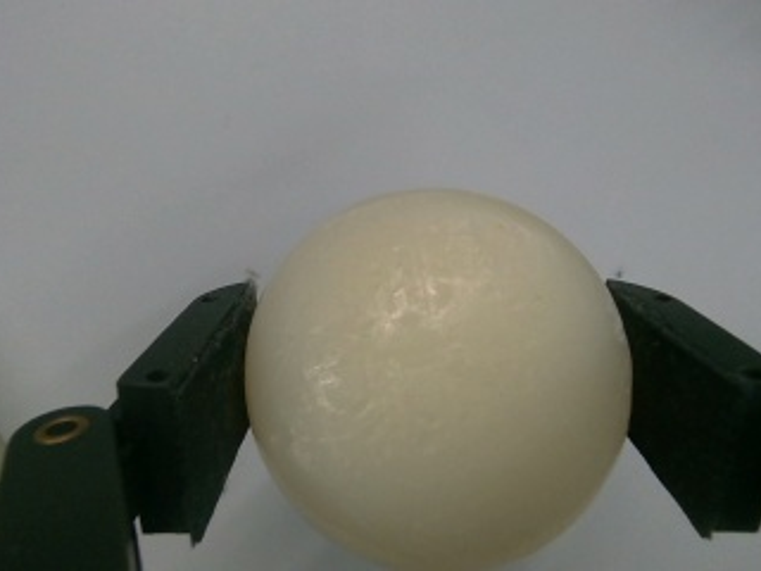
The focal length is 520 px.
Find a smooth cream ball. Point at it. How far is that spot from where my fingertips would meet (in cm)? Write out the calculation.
Where the fingertips would meet: at (419, 320), depth ~ 11.4 cm
Smooth cream ball: at (441, 360), depth ~ 7.3 cm
Ahead = object depth - fingertip depth = 7.3 - 11.4 = -4.1 cm
Right of the fingertips ~ 0.0 cm
Down from the fingertips ~ 0.3 cm
Straight-line distance = sqrt(ahead**2 + right**2 + down**2) = sqrt((-4.1)**2 + 0.0**2 + 0.3**2) = 4.1 cm
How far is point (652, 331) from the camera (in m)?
0.082
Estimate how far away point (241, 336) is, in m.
0.086
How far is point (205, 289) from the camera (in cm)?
18.3
